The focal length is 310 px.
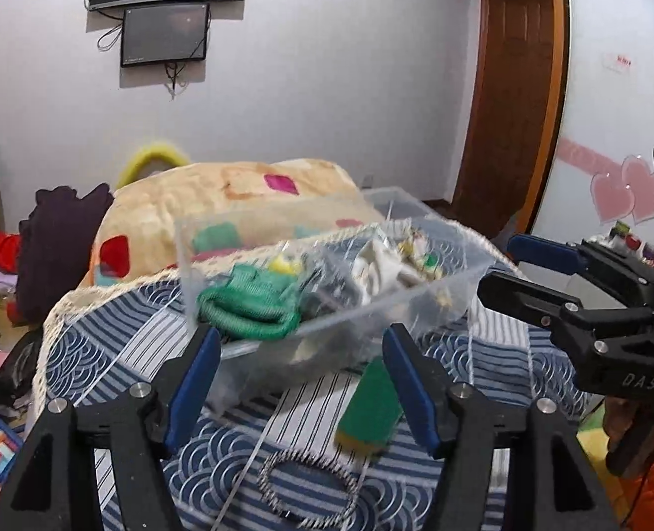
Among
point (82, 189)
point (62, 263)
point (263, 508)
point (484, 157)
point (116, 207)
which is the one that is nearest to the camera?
point (263, 508)

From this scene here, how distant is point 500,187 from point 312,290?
7.220 ft

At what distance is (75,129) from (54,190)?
2.322ft

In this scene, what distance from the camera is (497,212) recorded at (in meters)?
1.975

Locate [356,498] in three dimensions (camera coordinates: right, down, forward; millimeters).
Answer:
(22, 151, 157)

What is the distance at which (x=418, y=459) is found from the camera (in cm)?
17.9

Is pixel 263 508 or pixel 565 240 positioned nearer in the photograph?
pixel 263 508

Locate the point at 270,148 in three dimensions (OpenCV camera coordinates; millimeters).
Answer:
(-296, -625, 1541)

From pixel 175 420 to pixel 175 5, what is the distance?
4.983ft

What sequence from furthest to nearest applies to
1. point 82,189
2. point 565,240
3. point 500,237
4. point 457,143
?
point 457,143 > point 500,237 > point 82,189 > point 565,240

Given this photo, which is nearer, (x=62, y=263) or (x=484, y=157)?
(x=62, y=263)

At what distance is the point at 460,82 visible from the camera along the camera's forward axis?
1880 mm

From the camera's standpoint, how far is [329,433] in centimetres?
19.6

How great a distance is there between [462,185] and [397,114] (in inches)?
33.13

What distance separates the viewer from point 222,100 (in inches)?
50.22

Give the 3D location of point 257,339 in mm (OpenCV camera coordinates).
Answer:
(-39, 42, 167)

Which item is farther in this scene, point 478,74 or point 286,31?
point 478,74

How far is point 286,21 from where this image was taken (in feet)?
3.845

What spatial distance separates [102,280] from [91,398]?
38.5 cm

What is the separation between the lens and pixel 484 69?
1724 millimetres

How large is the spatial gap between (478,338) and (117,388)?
330 millimetres

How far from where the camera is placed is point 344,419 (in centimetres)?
17.8

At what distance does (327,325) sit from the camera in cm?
18.3
